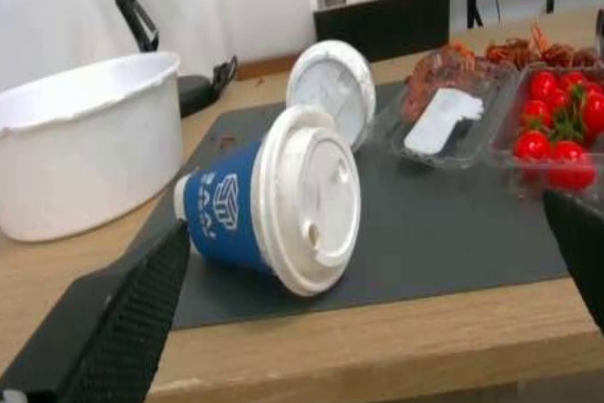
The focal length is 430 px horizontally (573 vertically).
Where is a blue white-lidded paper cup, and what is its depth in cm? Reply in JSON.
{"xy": [274, 208], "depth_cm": 24.4}
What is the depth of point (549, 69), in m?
0.450
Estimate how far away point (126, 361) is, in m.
0.085
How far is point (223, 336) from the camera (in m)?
0.272
